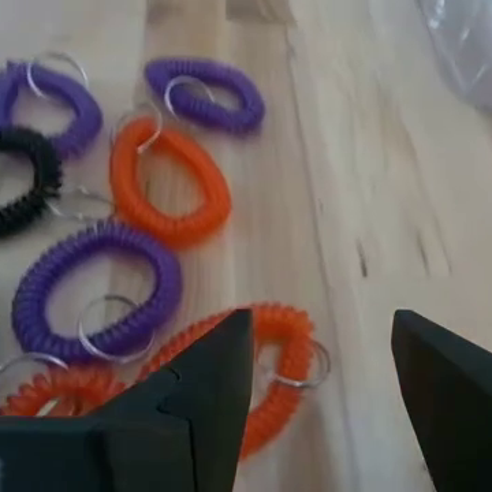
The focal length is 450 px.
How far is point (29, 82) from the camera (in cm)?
19.1
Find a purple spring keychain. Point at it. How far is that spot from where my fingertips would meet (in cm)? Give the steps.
Where the fingertips would meet: pixel (323, 325), depth ≈ 10.9 cm
Purple spring keychain: pixel (168, 73), depth ≈ 20.5 cm
Ahead = object depth − fingertip depth = 20.5 − 10.9 = 9.6 cm
Right of the fingertips ≈ -6.2 cm
Down from the fingertips ≈ -10.0 cm
Distance = √(ahead² + right² + down²) = √(9.6² + (-6.2)² + (-10.0)²) = 15.2 cm
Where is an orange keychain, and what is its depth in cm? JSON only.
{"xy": [181, 231], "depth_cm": 16.3}
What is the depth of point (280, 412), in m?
0.14
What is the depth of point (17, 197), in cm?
16.6
